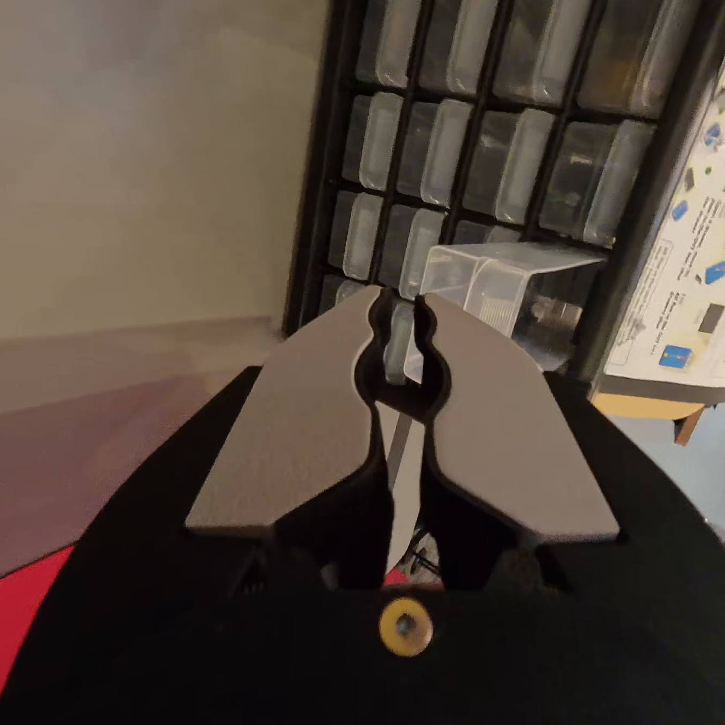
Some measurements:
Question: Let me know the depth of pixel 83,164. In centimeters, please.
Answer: about 19.5 cm

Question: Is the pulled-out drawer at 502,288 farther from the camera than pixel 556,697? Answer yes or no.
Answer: yes

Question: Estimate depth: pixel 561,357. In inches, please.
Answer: about 8.7 in

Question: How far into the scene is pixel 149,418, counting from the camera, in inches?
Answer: about 10.9 in

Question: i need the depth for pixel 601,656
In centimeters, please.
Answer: about 4.8 cm

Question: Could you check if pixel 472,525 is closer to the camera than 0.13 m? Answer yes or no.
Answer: yes

